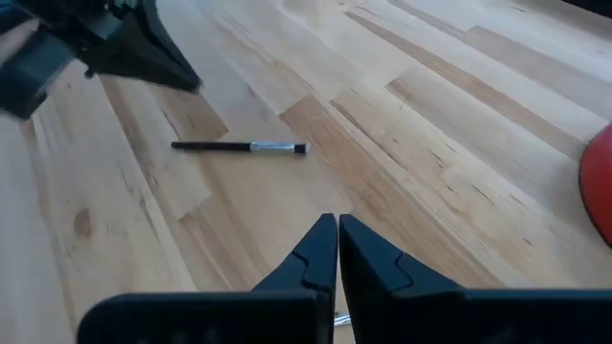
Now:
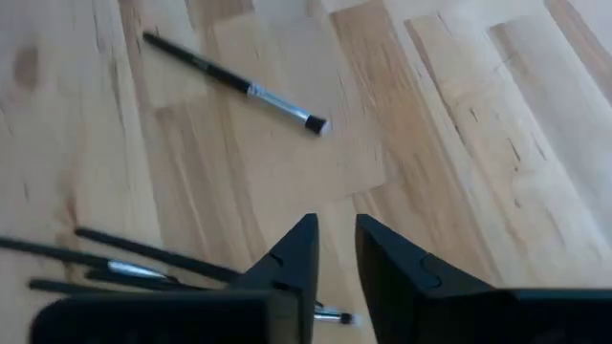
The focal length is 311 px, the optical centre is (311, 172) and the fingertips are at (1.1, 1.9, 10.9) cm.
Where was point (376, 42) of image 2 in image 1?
[315, 122]
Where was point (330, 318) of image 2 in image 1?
[344, 322]
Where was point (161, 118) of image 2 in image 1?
[183, 222]
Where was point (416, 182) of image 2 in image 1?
[374, 200]
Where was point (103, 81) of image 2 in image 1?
[137, 214]
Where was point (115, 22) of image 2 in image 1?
[136, 172]
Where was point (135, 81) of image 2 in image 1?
[160, 206]
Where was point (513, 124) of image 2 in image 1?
[425, 138]
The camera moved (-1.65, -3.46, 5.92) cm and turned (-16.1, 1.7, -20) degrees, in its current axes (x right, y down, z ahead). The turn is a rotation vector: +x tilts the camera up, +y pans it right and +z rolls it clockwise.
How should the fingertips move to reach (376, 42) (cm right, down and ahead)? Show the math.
Same point in image 1: (315, 122)
Lens distortion: small
Corrected for the turn = (315, 122) rotated by (16.1, -1.7, 20) degrees = (340, 31)
Disparity in x = 340 − 376 = -36 px
Pixels from centre = 340 − 311 = 29 px
Depth = (focal length × move right − pixels from centre × move ahead) / disparity = (311 × (-1.65) − 29 × 5.92) / (-36) = (-513.15 − 171.68) / (-36) = -684.83 / (-36) = 19.0 cm
Right of the camera = (x − centre x) × depth / focal length = (376 − 311) × 19.0 / 311 = 4.0 cm
Down from the camera = (y − centre y) × depth / focal length = (42 − 172) × 19.0 / 311 = -7.9 cm
Offset = (right, down, depth) − fingertips = (4.0, -7.9, 19.0) − (1.1, 1.9, 10.9) = (2.9, -9.8, 8.1) cm
Would closing now pinch that exact spot? no
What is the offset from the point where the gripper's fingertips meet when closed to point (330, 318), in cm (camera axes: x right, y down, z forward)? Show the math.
Same point in image 1: (344, 322)
Lens distortion: small
Corrected for the turn = (344, 322) rotated by (16.1, -1.7, 20) degrees = (298, 227)
Disparity in y = 227 − 318 = -91 px
Pixels from centre = 227 − 172 = 55 px
Depth = (focal length × move down − pixels from centre × move ahead) / disparity = (311 × (-3.46) − 55 × 5.92) / (-91) = (-1076.06 − 325.6) / (-91) = -1401.66 / (-91) = 15.4 cm
Right of the camera = (x − centre x) × depth / focal length = (330 − 311) × 15.4 / 311 = 0.9 cm
Down from the camera = (y − centre y) × depth / focal length = (318 − 172) × 15.4 / 311 = 7.2 cm
Offset = (right, down, depth) − fingertips = (0.9, 7.2, 15.4) − (1.1, 1.9, 10.9) = (-0.2, 5.3, 4.5) cm
Would closing now pinch that exact spot? no
